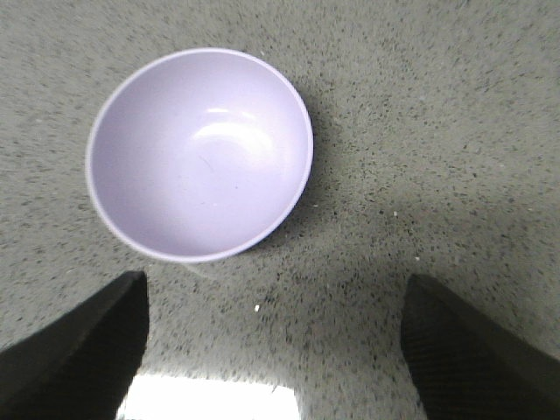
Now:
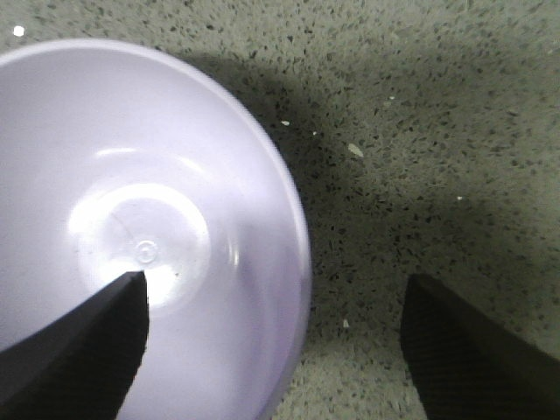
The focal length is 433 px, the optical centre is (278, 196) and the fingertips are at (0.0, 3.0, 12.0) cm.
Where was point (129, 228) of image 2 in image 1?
[211, 160]
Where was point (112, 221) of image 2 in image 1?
[201, 155]
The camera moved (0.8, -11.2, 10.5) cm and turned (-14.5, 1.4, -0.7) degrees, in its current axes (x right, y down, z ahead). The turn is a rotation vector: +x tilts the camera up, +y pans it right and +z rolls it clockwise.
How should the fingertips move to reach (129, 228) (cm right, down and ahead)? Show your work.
Same point in image 1: (211, 160)
Lens distortion: small
Without the rotation = (211, 160) rotated by (14.5, -1.4, 0.7) degrees = (197, 43)
Disparity in y = 43 - 228 = -185 px
Pixels from centre = 43 - 196 = -153 px
Depth = (focal length * move down - pixels from centre * move ahead) / disparity = (433 * (-11.2) - (-153) * 10.5) / (-185) = (-4849.6 - (-1606.5)) / (-185) = -3243.1 / (-185) = 17.5 cm
Right of the camera = (x - centre x) * depth / focal length = (129 - 278) * 17.5 / 433 = -6.0 cm
Down from the camera = (y - centre y) * depth / focal length = (228 - 196) * 17.5 / 433 = 1.3 cm
Offset = (right, down, depth) - fingertips = (-6.0, 1.3, 17.5) - (0.0, 3.0, 12.0) = (-6.0, -1.7, 5.5) cm
Between the fingers? no
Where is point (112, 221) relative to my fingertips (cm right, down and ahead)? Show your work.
Same point in image 1: (201, 155)
Lens distortion: small
Without the rotation = (201, 155) rotated by (14.5, -1.4, 0.7) degrees = (186, 38)
Disparity in y = 38 - 221 = -183 px
Pixels from centre = 38 - 196 = -158 px
Depth = (focal length * move down - pixels from centre * move ahead) / disparity = (433 * (-11.2) - (-158) * 10.5) / (-183) = (-4849.6 - (-1659)) / (-183) = -3190.6 / (-183) = 17.4 cm
Right of the camera = (x - centre x) * depth / focal length = (112 - 278) * 17.4 / 433 = -6.7 cm
Down from the camera = (y - centre y) * depth / focal length = (221 - 196) * 17.4 / 433 = 1.0 cm
Offset = (right, down, depth) - fingertips = (-6.7, 1.0, 17.4) - (0.0, 3.0, 12.0) = (-6.7, -2.0, 5.4) cm
Between the fingers? no
